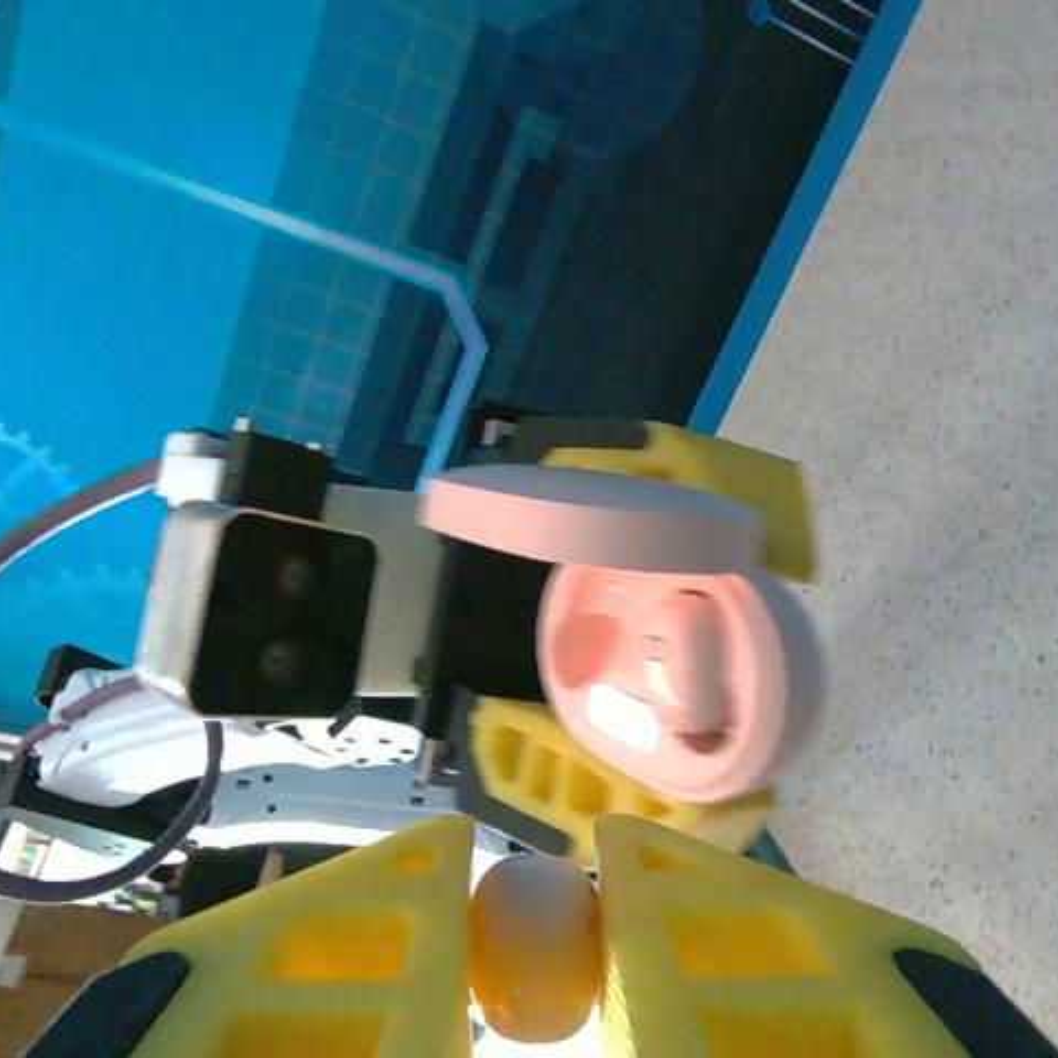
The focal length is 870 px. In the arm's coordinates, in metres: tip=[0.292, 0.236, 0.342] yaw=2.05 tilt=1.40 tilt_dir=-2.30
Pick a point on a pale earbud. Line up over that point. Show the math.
Pale earbud: pixel (532, 953)
Going straight down, the gripper lands at: (536, 858)
Error right in the picture ≈ 0.007 m
Error up in the picture ≈ -0.012 m
Picture right, in the arm's axes = (cos(yaw), sin(yaw)) = (cos(2.05), sin(2.05)) = (-0.461, 0.887)
Picture up, in the arm's axes = (-sin(yaw), cos(yaw)) = (-0.887, -0.461)
Move = error right · picture right + error up · picture up = 0.007 · (-0.461, 0.887) + (-0.012) · (-0.887, -0.461) = (0.007, 0.012) m
Goal = tip + move = (0.292, 0.236) + (0.007, 0.012) = (0.299, 0.248) m
Length of the move = √(0.007² + 0.012²) = 0.014 m
Already lined up (within 0.02 m)? 0.014 < 0.02, so yes
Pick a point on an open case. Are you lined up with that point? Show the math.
Open case: pixel (679, 662)
Going straight down, the gripper lands at: (536, 858)
Error right in the picture ≈ -0.006 m (measured in the arm's xy plane; from this camera angle, the point appears right of the landing spot)
Error up in the picture ≈ 0.036 m
Picture right, in the arm's axes = (cos(yaw), sin(yaw)) = (cos(2.05), sin(2.05)) = (-0.461, 0.887)
Picture up, in the arm's axes = (-sin(yaw), cos(yaw)) = (-0.887, -0.461)
Move = error right · picture right + error up · picture up = -0.006 · (-0.461, 0.887) + 0.036 · (-0.887, -0.461) = (-0.029, -0.022) m
Goal = tip + move = (0.292, 0.236) + (-0.029, -0.022) = (0.263, 0.214) m
Length of the move = √((-0.029)² + (-0.022)²) = 0.036 m
Lined up (within 0.02 m)? 0.036 ≥ 0.02, so no
